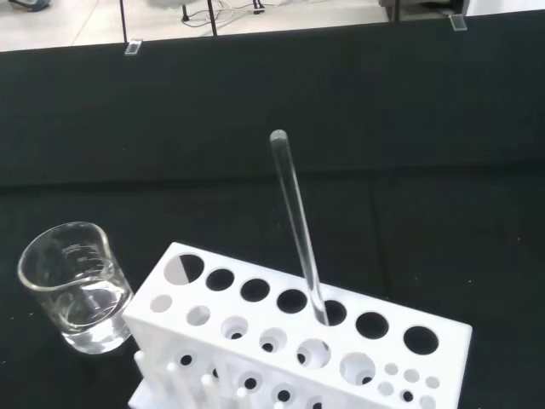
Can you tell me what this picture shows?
A glass beaker with some clear liquid stands beside a white test tube rack with a clear glass rod sticking out of it, all on a black cloth.
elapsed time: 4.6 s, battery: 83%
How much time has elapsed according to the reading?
4.6 s
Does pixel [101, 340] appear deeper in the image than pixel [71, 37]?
nope
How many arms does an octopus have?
Eight arms
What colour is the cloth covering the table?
Black
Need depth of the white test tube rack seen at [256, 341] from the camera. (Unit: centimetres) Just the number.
34.2
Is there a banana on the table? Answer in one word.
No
